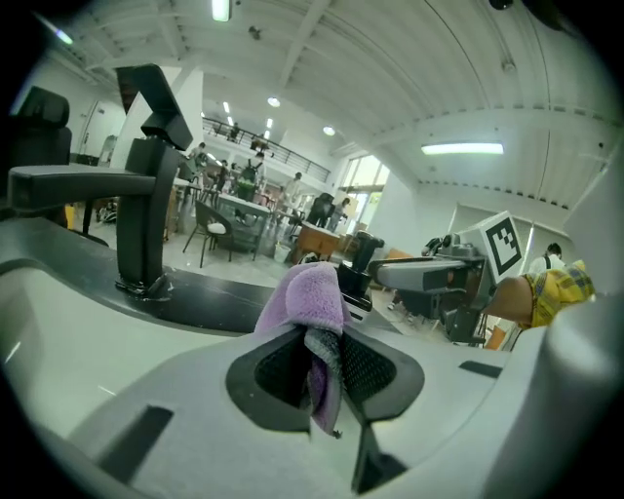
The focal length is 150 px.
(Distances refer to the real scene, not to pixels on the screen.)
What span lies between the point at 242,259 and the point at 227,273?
47.8cm

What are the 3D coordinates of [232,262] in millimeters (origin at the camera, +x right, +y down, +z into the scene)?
(-1121, 169, 1777)

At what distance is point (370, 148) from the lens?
2632 millimetres

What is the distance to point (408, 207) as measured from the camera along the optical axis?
3.659 metres

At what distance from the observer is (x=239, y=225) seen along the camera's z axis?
2175mm

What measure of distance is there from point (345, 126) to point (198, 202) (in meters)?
2.726

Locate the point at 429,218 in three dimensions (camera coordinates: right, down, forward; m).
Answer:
(2.800, -0.783, 3.169)

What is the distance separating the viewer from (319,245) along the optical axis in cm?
247.4

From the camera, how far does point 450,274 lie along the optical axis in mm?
124

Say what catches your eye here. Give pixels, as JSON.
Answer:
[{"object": "dispenser", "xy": [363, 258]}]

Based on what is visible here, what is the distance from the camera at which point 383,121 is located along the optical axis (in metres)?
1.953

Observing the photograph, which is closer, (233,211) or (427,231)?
(233,211)

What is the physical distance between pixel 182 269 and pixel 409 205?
4.830 metres

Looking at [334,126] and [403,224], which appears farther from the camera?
[403,224]

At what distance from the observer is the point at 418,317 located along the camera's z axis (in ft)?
8.025

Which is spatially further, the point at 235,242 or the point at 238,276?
the point at 235,242

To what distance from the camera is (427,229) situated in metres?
3.180

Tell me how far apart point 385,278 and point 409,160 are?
3.875 meters
